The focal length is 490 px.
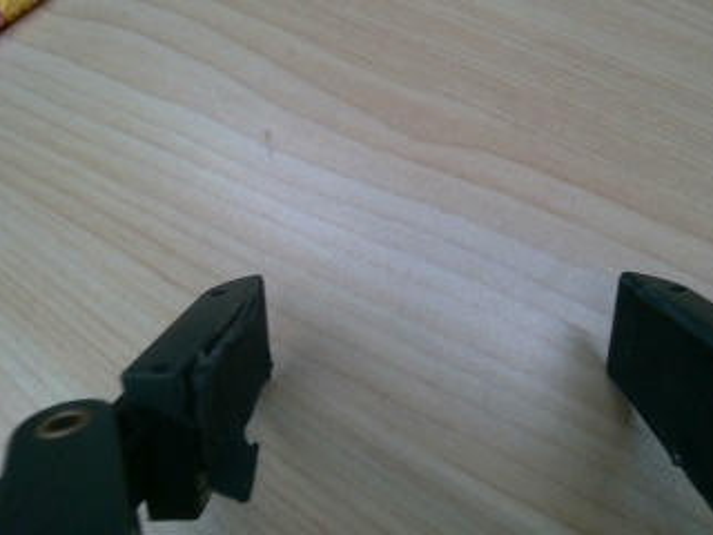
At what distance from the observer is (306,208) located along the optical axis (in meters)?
0.132

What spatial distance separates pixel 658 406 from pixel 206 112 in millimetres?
138

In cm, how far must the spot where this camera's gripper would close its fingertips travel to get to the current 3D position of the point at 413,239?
1.9

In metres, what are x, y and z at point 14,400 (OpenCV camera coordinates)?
(-0.079, 0.031, 0.118)

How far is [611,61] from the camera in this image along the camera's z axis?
0.470ft

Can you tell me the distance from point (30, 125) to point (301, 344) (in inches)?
4.30

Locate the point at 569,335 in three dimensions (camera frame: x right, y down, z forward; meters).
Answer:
(0.050, 0.016, 0.110)

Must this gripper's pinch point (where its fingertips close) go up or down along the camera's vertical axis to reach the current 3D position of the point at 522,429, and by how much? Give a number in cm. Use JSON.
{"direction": "down", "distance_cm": 2.9}

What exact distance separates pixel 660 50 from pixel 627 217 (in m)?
0.064

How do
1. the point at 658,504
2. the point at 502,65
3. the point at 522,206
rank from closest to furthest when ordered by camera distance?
the point at 658,504
the point at 522,206
the point at 502,65

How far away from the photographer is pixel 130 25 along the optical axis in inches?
6.65

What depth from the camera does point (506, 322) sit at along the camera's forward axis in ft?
0.370

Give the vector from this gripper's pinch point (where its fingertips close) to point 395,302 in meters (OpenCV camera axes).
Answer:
(-0.009, 0.002, 0.007)

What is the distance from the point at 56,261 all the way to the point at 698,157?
0.175 metres

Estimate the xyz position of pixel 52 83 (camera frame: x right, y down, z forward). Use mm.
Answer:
(-95, -58, 159)

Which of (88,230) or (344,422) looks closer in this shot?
(344,422)

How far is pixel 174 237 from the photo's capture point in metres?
0.131

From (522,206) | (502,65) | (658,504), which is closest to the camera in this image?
(658,504)

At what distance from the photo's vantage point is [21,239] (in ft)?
0.446

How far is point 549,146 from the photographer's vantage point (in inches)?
5.22

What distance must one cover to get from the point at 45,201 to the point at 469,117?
4.76 inches

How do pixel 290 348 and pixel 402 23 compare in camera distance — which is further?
pixel 402 23

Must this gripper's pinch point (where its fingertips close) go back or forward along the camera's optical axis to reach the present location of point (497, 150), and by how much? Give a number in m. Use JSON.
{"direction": "forward", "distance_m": 0.022}

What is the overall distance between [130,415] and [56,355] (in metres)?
0.071

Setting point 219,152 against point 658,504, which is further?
point 219,152

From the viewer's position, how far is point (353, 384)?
0.111 m

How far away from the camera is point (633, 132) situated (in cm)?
13.2
